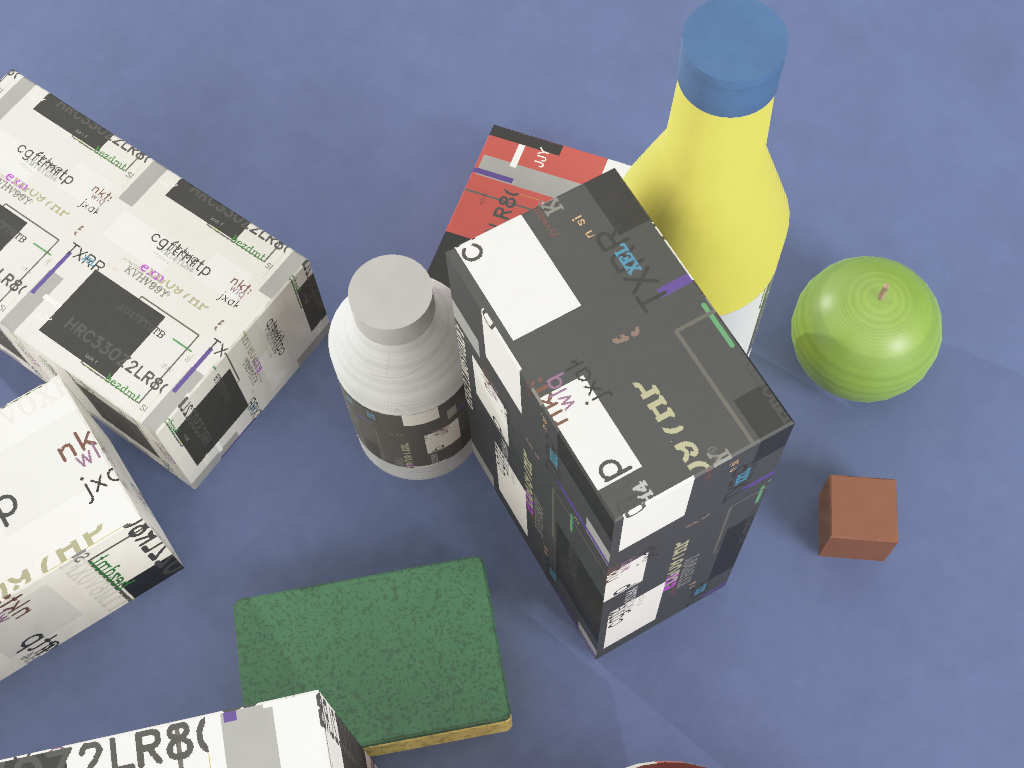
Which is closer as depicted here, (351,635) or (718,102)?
(718,102)

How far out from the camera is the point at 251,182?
64.3cm

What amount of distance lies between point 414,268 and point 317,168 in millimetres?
180

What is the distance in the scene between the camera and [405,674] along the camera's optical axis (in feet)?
1.700

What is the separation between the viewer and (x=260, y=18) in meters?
0.682

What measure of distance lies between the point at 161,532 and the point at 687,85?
11.63 inches

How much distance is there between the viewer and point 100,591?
0.537m

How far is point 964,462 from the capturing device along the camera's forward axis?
578 millimetres

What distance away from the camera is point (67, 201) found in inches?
22.29

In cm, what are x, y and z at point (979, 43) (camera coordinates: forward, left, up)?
(66.5, -22.8, 16.6)

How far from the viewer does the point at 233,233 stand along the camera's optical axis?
21.96 inches

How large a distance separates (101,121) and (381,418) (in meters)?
0.246

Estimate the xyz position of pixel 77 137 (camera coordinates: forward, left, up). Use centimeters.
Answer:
(57.9, 18.4, 10.4)

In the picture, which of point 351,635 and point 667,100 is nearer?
point 351,635

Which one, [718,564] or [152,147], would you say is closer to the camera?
[718,564]

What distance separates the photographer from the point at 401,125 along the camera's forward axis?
654 millimetres

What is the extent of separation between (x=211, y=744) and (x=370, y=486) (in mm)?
207
